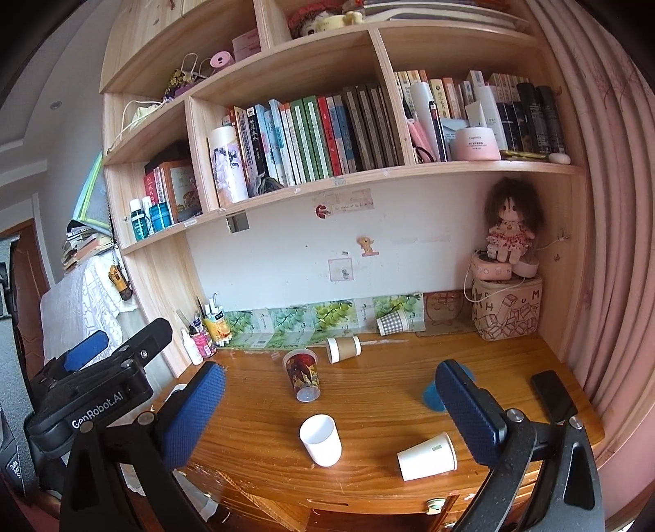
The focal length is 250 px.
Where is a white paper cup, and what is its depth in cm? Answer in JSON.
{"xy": [319, 436], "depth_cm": 37.6}
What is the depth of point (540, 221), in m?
0.452
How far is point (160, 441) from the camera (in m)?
0.060
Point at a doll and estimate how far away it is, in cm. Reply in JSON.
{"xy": [512, 209], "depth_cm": 48.5}
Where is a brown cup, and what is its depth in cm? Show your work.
Position in the image: (299, 362)
Edges: (288, 377), (317, 374)
Size in the image = √((317 - 288)² + (377 - 374)²) = 29 px
True size ≈ 6.7 cm
Distance from the camera = focal length × true size / size in the image = 250 × 6.7 / 29 = 57.8 cm
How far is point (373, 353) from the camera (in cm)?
67.2
